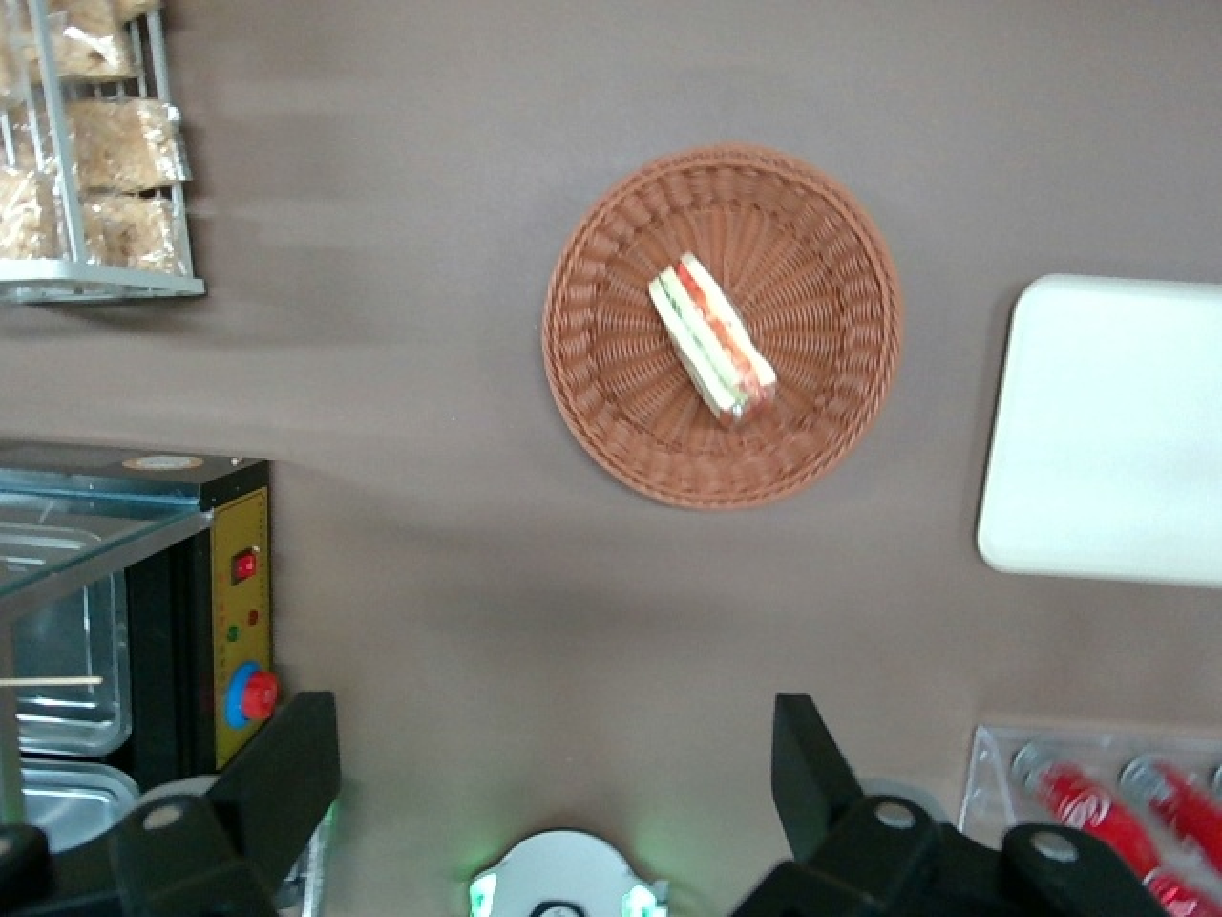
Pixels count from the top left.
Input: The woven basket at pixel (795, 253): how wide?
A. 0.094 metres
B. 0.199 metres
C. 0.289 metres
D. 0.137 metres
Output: C
